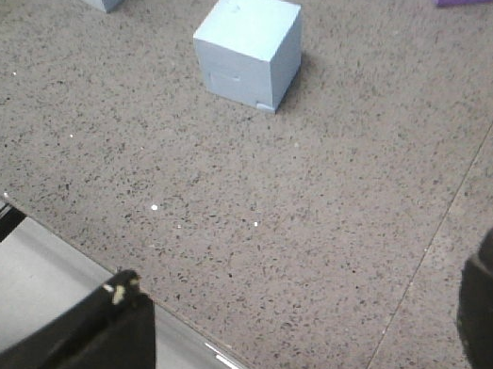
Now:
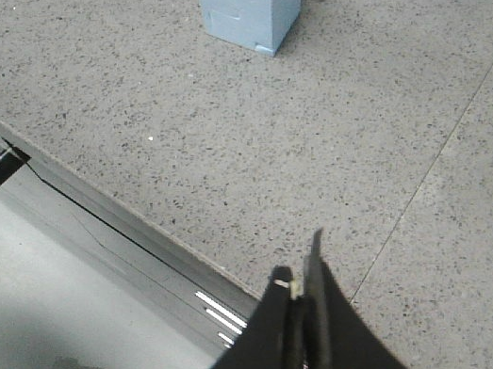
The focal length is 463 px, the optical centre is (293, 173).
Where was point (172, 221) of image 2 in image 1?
[177, 297]
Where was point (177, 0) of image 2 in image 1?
[177, 57]
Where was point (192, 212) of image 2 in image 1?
[197, 286]
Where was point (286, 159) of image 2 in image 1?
[290, 224]
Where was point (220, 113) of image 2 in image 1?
[222, 177]
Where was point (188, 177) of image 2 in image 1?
[192, 248]
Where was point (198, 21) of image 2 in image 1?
[198, 78]
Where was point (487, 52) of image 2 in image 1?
[492, 99]
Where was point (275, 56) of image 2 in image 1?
[277, 112]
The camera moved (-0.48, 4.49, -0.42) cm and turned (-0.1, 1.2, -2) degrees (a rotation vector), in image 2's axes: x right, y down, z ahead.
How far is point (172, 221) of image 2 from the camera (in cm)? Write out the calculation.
In image 1: (177, 297)
Lens distortion: small
Corrected for the turn = (177, 297) rotated by (0.1, -1.2, 2) degrees = (162, 293)
Disparity in y = 293 - 221 = 72 px
Pixels from centre = 293 - 173 = 120 px
Depth = (focal length * move down - pixels from centre * move ahead) / disparity = (463 * 4.49 - 120 * (-0.42)) / 72 = (2078.87 - (-50.4)) / 72 = 2129.27 / 72 = 29.6 cm
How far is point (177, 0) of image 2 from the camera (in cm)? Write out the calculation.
In image 1: (177, 57)
Lens distortion: small
Corrected for the turn = (177, 57) rotated by (0.1, -1.2, 2) degrees = (171, 51)
Disparity in y = 51 - 0 = 51 px
Pixels from centre = 51 - 173 = -122 px
Depth = (focal length * move down - pixels from centre * move ahead) / disparity = (463 * 4.49 - (-122) * (-0.42)) / 51 = (2078.87 - 51.24) / 51 = 2027.63 / 51 = 39.8 cm
